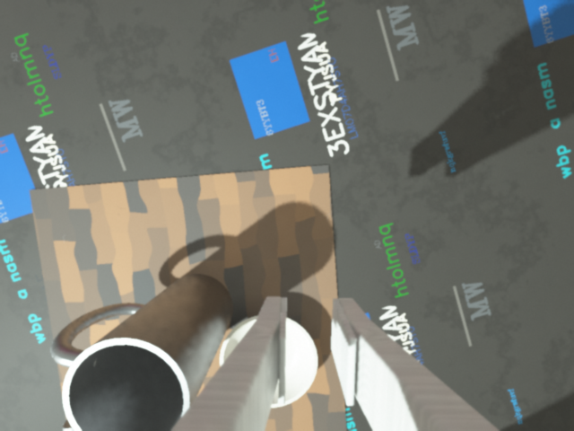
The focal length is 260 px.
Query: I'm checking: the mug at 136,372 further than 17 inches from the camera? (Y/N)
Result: N
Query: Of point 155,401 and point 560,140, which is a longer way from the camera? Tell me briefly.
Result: Point 560,140, it's more distant.
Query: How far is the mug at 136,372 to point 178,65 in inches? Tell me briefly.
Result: Around 10.0 inches, point to point.
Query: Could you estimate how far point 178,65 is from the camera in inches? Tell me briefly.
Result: About 9.1 inches.
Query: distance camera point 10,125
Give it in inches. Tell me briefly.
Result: Its depth is about 9.2 inches.
